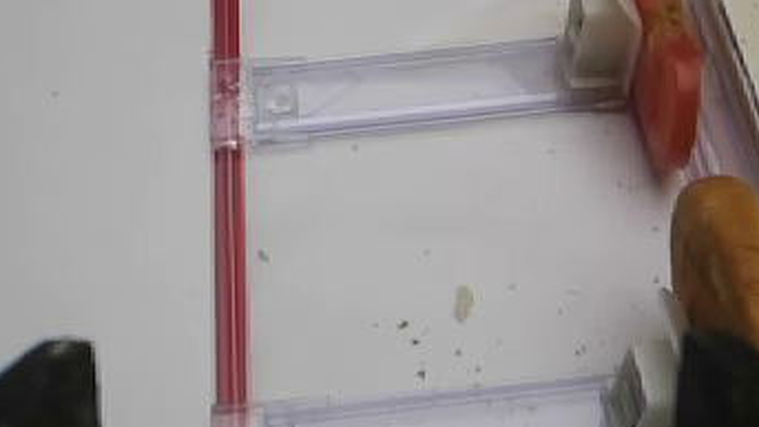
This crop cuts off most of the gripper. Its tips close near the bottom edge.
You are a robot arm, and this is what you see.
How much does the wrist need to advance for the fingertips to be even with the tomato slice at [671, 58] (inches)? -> 9.1 inches
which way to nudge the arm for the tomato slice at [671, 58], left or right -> Right
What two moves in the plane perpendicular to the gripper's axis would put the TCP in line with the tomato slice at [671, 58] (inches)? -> 3.7 inches right; 1.0 inches down
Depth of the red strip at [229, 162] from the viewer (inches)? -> 15.5 inches
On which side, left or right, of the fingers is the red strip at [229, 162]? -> Left
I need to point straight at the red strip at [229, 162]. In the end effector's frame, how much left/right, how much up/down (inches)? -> 2.1 inches left; 2.9 inches down
